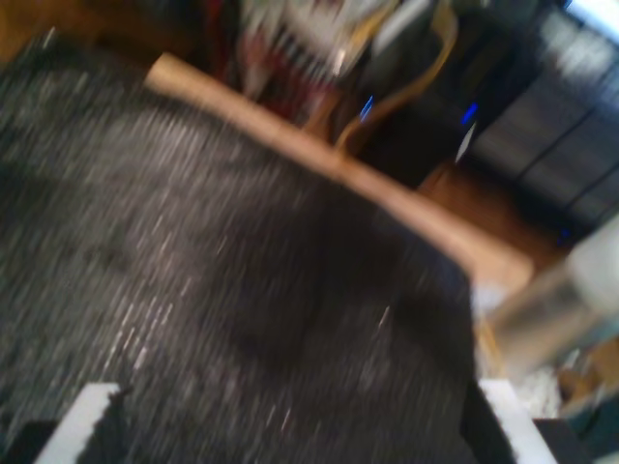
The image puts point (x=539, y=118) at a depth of 2418 millimeters.
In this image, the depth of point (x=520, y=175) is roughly 2639 millimeters.
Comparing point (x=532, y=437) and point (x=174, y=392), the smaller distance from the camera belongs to point (x=532, y=437).
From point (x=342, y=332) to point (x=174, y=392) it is 166 millimeters.
